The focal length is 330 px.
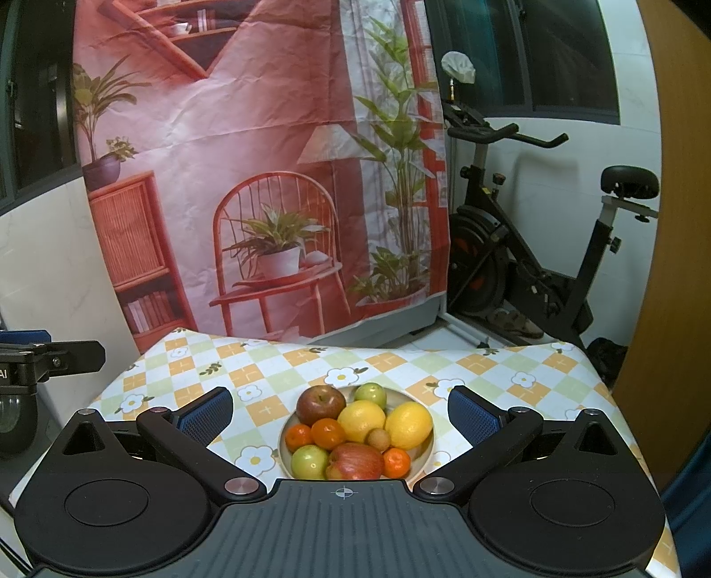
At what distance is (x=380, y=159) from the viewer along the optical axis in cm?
106.0

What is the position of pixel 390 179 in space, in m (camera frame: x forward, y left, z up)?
(1.108, -0.178, 0.470)

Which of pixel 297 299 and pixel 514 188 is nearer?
pixel 297 299

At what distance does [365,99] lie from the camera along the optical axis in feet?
3.099

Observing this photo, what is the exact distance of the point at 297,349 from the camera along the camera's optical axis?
0.641m

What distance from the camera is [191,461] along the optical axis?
0.206 feet

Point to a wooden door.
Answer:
[667,266]

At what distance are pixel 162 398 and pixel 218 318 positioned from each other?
0.507 m

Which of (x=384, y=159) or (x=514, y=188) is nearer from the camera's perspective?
(x=384, y=159)

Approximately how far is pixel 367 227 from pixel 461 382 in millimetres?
774

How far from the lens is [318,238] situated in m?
1.071

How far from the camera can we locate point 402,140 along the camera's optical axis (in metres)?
1.067

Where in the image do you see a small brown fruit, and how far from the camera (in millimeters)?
(378, 439), 354 millimeters

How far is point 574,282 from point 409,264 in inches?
25.23

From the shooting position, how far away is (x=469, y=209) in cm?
126.4

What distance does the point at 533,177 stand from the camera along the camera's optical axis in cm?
119.6

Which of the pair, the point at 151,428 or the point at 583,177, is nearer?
the point at 151,428

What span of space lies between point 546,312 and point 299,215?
0.953m

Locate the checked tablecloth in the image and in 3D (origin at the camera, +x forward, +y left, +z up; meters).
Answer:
(284, 369), at (0.581, 0.100, -0.103)

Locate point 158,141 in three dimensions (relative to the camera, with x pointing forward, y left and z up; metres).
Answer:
(0.722, 0.498, 0.466)
